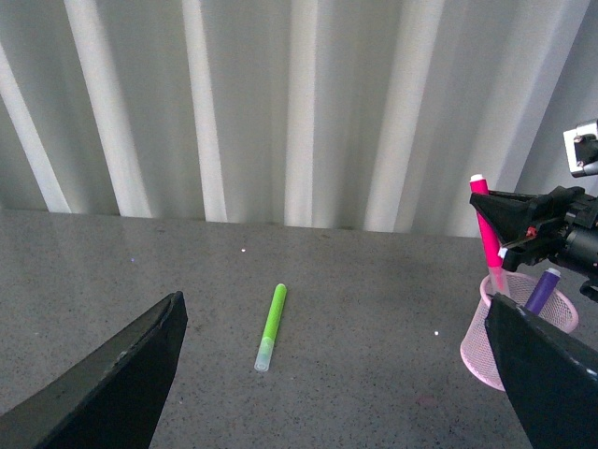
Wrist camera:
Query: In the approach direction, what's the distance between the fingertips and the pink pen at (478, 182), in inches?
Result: 8.8 inches
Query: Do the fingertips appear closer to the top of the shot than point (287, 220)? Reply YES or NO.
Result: NO
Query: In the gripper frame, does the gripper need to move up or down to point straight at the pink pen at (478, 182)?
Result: down
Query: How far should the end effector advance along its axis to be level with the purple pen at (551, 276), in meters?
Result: 0.223 meters
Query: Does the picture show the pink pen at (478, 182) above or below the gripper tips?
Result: above
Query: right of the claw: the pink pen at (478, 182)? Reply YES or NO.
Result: YES
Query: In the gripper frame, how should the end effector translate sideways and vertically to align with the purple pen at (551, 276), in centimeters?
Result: 24.8 centimeters to the right and 15.9 centimeters down
